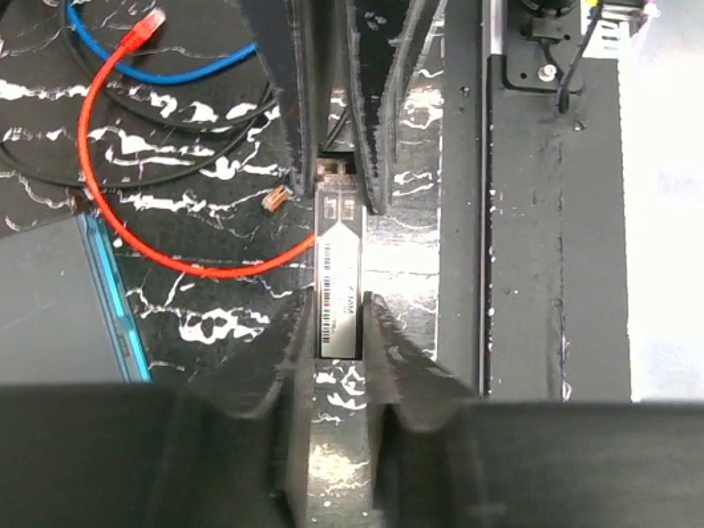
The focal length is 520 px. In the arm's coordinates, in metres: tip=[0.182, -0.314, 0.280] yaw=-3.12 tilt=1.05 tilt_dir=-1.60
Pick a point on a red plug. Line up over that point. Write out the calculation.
Red plug: at (144, 29)
Going straight down, the gripper lands at: (341, 304)
Error right in the picture ≈ -0.146 m
Error up in the picture ≈ 0.232 m
Picture right, in the arm's axes = (cos(yaw), sin(yaw)) = (cos(-3.12), sin(-3.12)) = (-1.000, -0.022)
Picture up, in the arm's axes = (-sin(yaw), cos(yaw)) = (0.022, -1.000)
Move = error right × picture right + error up × picture up = -0.146 × (-1.000, -0.022) + 0.232 × (0.022, -1.000) = (0.151, -0.229) m
Goal = tip + move = (0.182, -0.314) + (0.151, -0.229) = (0.333, -0.543) m
Length of the move = √(0.151² + (-0.229)²) = 0.274 m
Lined up already (within 0.02 m)? 0.274 ≥ 0.02, so no
